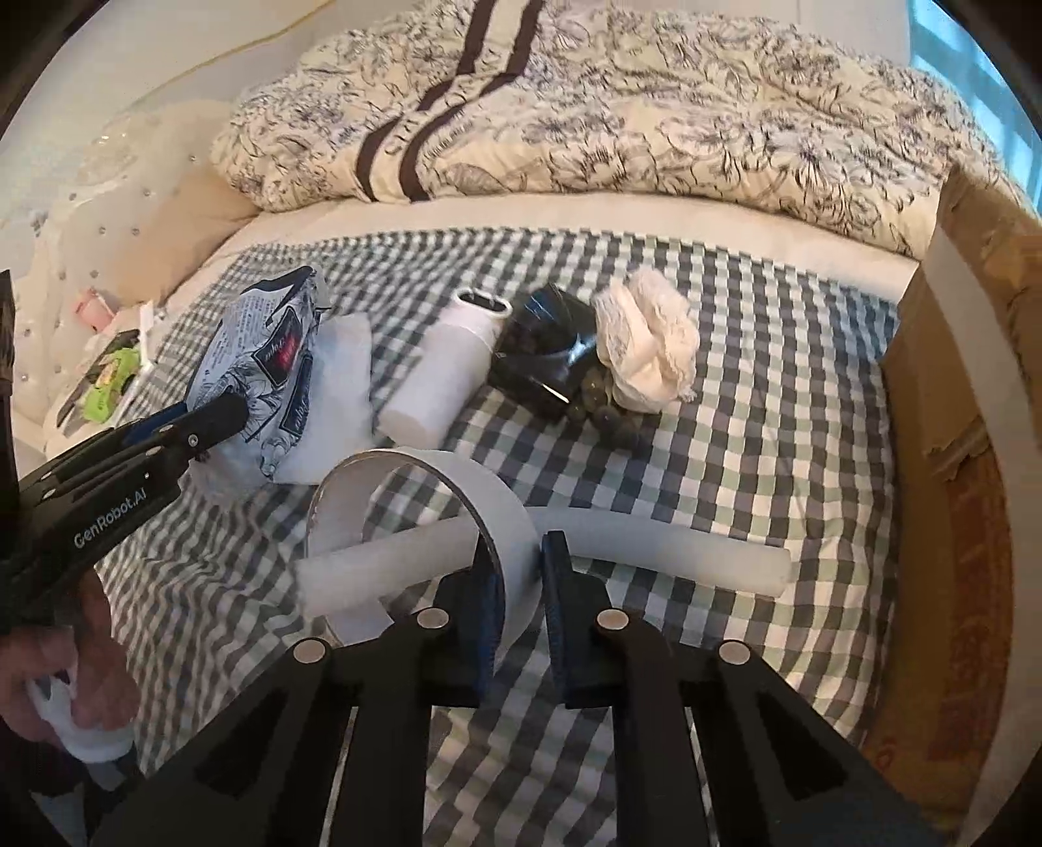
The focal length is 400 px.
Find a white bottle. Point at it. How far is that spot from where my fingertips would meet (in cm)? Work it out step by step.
Where the fingertips would meet: at (523, 548), depth ≈ 12.9 cm
White bottle: at (443, 365), depth ≈ 19.9 cm
Ahead = object depth − fingertip depth = 19.9 − 12.9 = 7.0 cm
Right of the fingertips ≈ -4.0 cm
Down from the fingertips ≈ -7.3 cm
Total distance = √(ahead² + right² + down²) = √(7.0² + (-4.0)² + (-7.3)²) = 10.9 cm
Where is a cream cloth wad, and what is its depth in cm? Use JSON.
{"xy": [652, 339], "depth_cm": 16.3}
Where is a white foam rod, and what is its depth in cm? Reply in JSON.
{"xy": [652, 548], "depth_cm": 15.7}
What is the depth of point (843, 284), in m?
0.218
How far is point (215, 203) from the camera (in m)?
0.566
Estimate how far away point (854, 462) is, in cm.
15.2
